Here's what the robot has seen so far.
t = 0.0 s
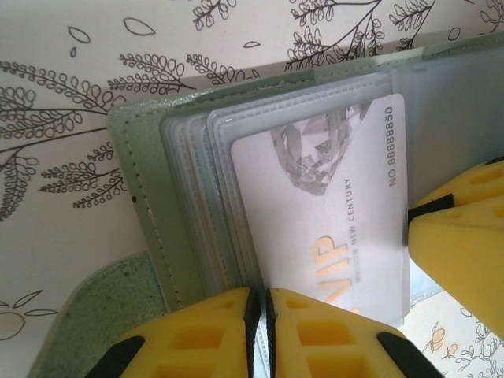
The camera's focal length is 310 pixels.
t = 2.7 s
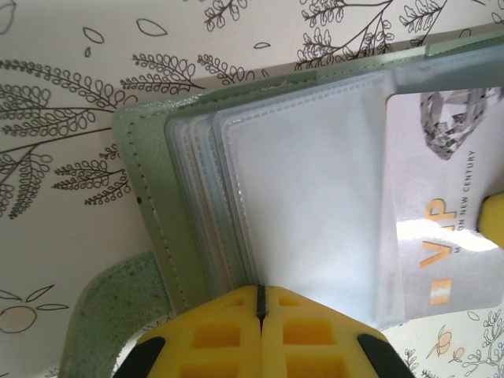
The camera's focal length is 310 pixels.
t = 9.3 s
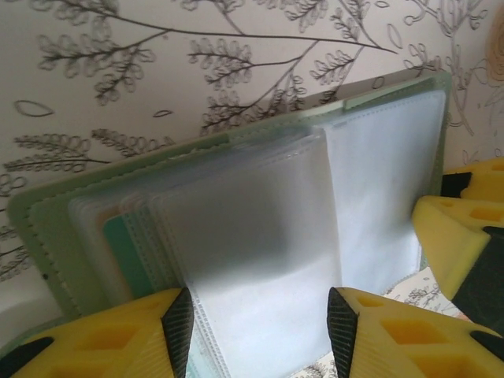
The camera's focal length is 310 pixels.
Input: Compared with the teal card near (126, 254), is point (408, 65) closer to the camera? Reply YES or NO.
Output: NO
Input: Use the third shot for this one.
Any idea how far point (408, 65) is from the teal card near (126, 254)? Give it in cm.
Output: ~12.4 cm
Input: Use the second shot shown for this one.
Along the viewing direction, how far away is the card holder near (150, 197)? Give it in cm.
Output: ~8.0 cm
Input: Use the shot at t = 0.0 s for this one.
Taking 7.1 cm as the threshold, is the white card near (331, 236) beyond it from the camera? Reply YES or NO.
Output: YES
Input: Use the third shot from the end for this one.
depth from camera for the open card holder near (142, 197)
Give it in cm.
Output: ~7.9 cm
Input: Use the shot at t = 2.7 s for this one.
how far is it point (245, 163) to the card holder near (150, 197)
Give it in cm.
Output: ~2.6 cm
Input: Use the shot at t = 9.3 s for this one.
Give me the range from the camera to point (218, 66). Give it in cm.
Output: ~8.7 cm
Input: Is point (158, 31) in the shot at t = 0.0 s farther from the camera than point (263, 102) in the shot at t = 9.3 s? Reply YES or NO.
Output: NO
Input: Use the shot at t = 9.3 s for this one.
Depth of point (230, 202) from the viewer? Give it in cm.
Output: ~9.0 cm
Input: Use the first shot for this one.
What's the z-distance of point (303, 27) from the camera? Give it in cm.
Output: ~8.9 cm
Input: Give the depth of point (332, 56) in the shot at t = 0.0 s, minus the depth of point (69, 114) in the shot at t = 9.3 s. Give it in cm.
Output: 2.1 cm
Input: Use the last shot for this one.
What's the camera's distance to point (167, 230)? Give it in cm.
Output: ~8.7 cm
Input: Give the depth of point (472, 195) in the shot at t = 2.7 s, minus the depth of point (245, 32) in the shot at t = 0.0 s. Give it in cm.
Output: 2.1 cm
